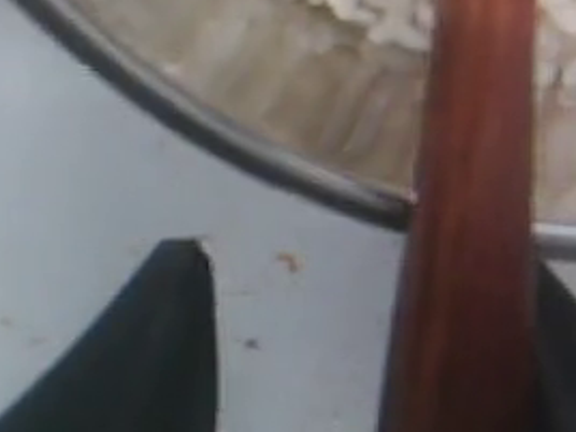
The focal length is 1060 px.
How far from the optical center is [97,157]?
0.537 feet

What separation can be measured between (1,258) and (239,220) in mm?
38

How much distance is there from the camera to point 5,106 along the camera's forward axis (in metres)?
0.160

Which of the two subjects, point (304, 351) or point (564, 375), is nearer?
point (564, 375)

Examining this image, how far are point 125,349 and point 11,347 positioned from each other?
0.083 meters

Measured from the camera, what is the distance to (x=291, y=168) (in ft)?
0.309

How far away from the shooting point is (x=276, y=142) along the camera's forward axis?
9.4cm

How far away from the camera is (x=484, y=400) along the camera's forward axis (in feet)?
0.315

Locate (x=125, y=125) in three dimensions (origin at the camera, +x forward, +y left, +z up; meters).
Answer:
(0.162, 0.025, 0.014)

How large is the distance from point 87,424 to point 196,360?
19 millimetres

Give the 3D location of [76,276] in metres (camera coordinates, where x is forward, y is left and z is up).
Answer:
(0.172, 0.033, -0.009)

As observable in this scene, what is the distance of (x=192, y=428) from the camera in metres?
0.095

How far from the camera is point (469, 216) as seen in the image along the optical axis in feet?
0.308

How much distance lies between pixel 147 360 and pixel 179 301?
0.042 feet

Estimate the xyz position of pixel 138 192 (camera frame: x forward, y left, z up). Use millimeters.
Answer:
(166, 23, 4)

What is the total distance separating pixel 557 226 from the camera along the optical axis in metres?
0.096

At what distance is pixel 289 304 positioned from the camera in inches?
6.93

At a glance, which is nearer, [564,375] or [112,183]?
[564,375]
